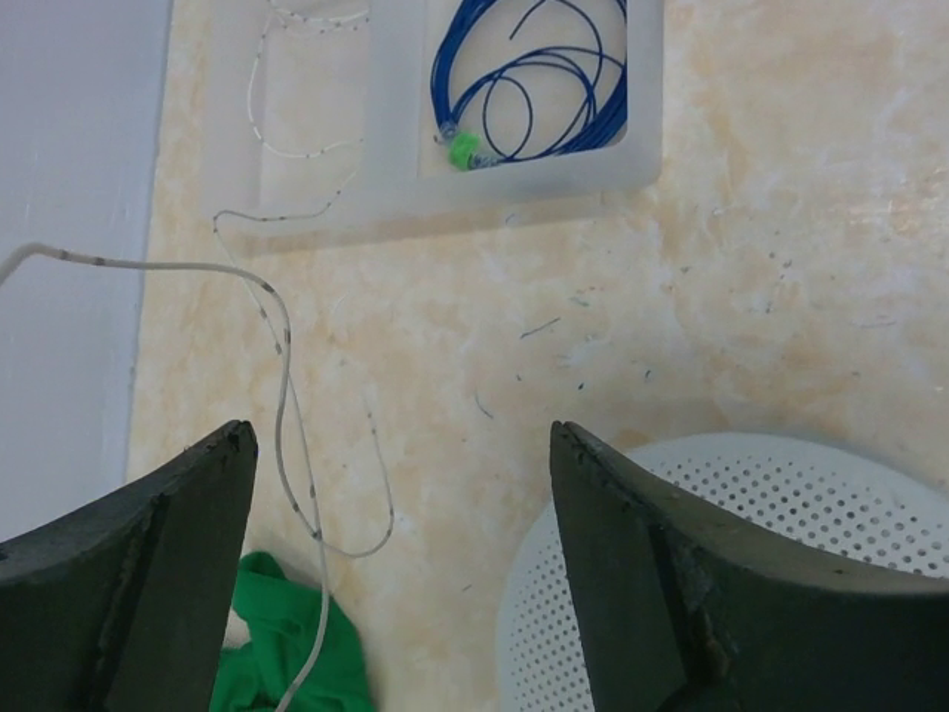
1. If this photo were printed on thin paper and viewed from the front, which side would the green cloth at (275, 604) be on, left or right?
Left.
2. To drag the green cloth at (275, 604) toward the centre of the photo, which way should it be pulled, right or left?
Right.
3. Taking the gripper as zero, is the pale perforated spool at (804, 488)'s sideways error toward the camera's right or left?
Right.
